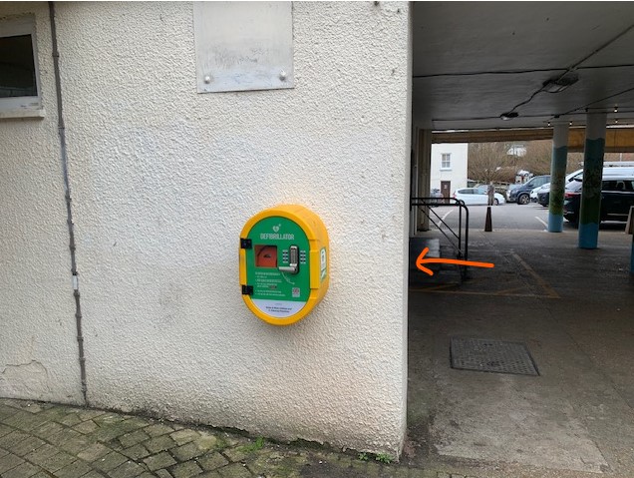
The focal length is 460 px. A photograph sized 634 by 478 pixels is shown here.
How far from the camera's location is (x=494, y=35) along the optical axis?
3.79m

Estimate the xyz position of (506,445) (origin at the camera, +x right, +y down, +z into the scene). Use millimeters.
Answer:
(1141, 1239, 2773)

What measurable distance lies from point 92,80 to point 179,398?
81.8 inches

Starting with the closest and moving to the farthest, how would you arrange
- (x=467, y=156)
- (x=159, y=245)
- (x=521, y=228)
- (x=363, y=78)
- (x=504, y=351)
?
(x=363, y=78), (x=159, y=245), (x=504, y=351), (x=521, y=228), (x=467, y=156)

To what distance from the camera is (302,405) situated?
2.74 metres

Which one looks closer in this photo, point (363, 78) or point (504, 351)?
point (363, 78)

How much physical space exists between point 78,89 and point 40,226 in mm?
942

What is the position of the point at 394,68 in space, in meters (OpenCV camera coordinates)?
(0.40, -0.88, 2.38)

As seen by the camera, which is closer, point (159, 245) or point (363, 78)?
point (363, 78)

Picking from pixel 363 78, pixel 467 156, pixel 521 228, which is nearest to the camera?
pixel 363 78

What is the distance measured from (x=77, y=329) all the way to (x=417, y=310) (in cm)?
370

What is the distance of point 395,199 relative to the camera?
2.46m

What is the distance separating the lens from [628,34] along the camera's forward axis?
387cm

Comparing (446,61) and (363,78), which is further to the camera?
(446,61)

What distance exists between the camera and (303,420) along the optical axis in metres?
2.75

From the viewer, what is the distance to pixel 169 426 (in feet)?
9.70

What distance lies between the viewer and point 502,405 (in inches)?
128

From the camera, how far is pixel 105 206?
2941 millimetres

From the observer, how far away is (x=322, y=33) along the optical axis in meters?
2.46

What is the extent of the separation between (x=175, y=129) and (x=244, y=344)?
4.46 ft

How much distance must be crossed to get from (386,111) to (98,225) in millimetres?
1946

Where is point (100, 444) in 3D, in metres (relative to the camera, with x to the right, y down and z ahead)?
(-1.30, 1.23, 2.77)

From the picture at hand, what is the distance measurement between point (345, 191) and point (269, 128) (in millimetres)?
560
